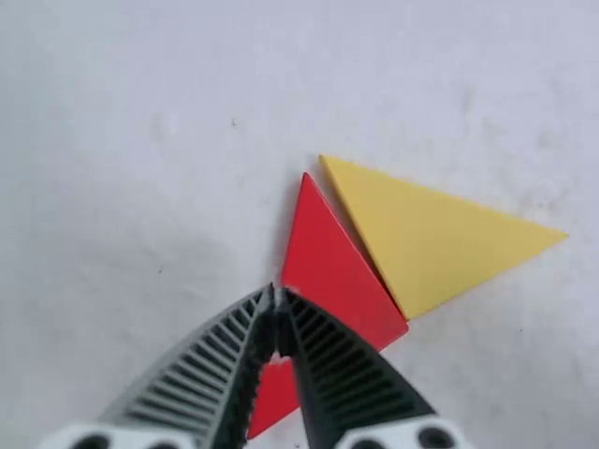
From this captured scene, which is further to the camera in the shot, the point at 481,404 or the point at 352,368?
the point at 481,404

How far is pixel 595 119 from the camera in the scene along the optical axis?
0.17 metres

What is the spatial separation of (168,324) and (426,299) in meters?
0.09

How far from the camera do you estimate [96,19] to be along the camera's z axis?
16.3 centimetres

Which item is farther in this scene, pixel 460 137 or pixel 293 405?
pixel 460 137

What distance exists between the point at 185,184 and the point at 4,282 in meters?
0.07

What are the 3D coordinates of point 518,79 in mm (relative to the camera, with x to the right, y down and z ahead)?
(86, -57, 167)

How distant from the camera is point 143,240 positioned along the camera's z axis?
6.15 inches

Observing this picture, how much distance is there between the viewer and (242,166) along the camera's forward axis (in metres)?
0.16

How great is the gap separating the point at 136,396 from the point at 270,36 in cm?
13.6

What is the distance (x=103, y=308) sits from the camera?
15.3cm

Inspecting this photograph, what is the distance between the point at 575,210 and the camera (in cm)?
16.3

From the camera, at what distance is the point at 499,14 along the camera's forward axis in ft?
0.55

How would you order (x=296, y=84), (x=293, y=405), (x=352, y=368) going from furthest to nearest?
(x=296, y=84)
(x=293, y=405)
(x=352, y=368)

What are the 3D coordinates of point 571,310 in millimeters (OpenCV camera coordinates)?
(102, 32, 160)

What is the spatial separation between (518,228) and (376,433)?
105 mm

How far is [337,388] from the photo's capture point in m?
0.09

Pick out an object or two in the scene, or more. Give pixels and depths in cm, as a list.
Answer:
- yellow triangle [421,235]: 15.0 cm
- red triangle [328,271]: 15.0 cm
